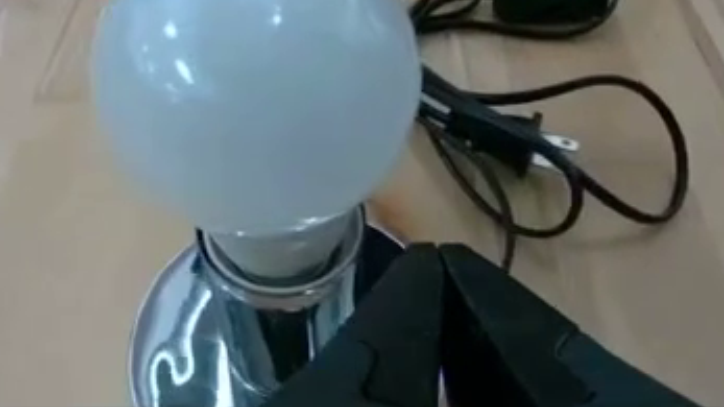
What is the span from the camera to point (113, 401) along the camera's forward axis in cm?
21.2

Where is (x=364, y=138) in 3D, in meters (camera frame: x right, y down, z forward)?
(0.000, -0.011, 0.113)

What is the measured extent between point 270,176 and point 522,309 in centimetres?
4.9

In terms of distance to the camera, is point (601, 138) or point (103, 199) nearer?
point (103, 199)

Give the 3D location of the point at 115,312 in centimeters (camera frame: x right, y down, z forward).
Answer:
(-8.2, 3.6, 22.9)

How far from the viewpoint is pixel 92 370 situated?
217 millimetres

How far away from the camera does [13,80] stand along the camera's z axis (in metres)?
0.29

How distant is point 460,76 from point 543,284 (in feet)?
0.36

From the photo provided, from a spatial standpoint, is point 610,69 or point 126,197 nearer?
point 126,197

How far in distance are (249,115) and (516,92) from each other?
0.21 metres

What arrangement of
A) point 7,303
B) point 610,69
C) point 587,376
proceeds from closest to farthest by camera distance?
point 587,376 < point 7,303 < point 610,69

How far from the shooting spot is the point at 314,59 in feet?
0.34

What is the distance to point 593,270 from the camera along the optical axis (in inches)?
9.86

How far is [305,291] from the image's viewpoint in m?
0.16

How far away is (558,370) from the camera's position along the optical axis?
0.215 ft

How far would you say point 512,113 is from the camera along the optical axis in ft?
0.98

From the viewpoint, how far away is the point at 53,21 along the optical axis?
0.32m

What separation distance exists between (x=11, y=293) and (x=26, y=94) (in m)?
0.10

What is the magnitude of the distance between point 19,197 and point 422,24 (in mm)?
196

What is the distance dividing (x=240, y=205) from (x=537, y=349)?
0.06 metres

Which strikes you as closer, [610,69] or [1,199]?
[1,199]

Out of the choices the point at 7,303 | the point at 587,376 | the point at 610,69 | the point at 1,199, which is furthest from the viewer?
the point at 610,69

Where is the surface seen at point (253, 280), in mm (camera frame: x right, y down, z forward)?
(-25, 18, 160)
